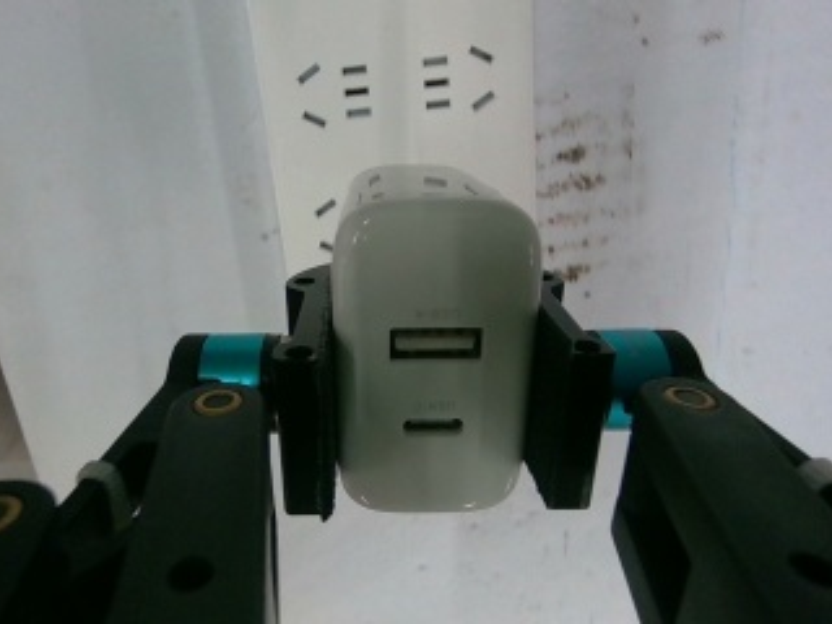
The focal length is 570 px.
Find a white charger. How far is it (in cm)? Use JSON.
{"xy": [435, 378], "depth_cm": 9.3}
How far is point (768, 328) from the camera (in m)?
0.23
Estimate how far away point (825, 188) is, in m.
0.21
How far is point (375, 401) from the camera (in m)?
0.09
